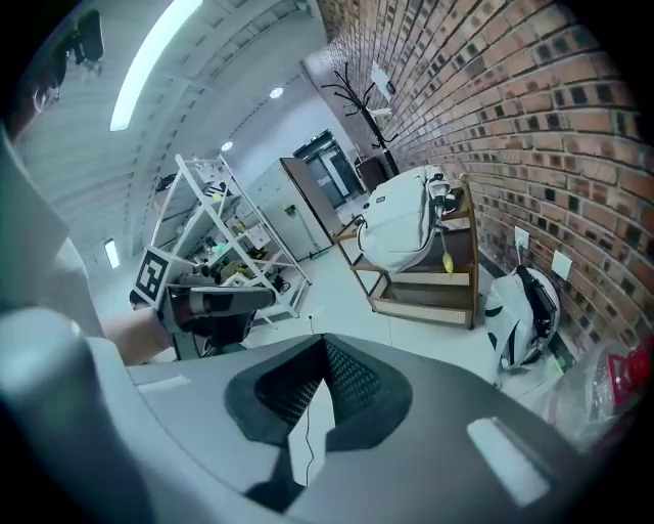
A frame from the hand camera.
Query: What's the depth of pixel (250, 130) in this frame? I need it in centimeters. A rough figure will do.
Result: 426 cm.
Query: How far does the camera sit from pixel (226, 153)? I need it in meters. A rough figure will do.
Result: 4.68 m.
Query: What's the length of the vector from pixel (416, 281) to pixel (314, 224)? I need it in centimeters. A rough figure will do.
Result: 207 cm.
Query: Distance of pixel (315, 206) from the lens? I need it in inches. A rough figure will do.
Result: 108 in.
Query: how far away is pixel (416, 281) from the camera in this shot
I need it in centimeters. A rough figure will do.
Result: 106 cm.
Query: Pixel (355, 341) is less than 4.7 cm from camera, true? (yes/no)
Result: No.
